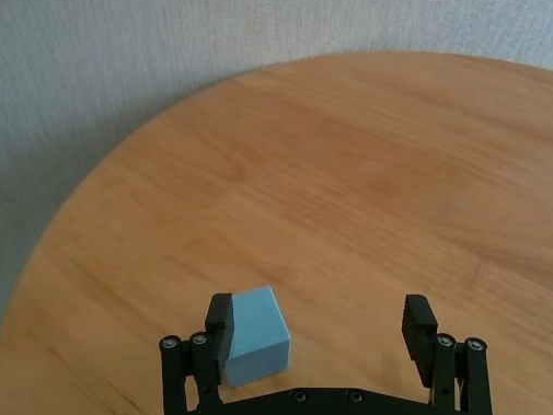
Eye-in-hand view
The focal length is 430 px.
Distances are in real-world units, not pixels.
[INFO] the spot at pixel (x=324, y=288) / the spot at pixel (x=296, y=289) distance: 0.6 in
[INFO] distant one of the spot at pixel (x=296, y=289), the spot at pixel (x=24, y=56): the spot at pixel (x=24, y=56)
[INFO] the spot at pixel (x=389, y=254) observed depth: 10.4 in
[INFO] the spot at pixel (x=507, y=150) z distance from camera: 13.5 in
